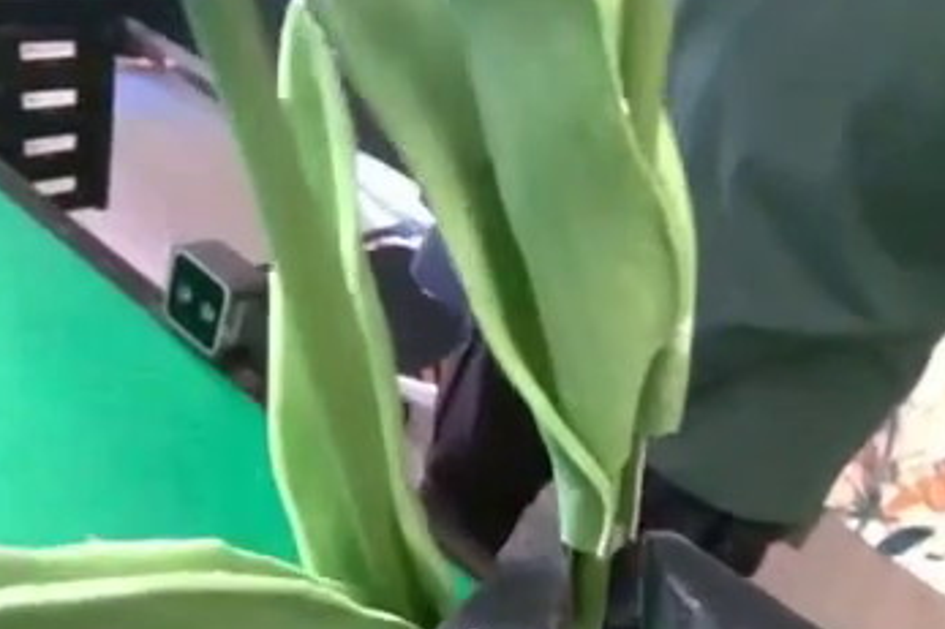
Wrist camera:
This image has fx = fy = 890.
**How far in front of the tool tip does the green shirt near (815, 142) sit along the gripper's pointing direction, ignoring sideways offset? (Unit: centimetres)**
about 40.4 cm

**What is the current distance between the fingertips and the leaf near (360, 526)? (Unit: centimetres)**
about 3.4 cm

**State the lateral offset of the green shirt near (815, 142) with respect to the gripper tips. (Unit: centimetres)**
14.7 cm right

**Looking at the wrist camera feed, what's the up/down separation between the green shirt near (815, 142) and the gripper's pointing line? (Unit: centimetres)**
3.5 cm up

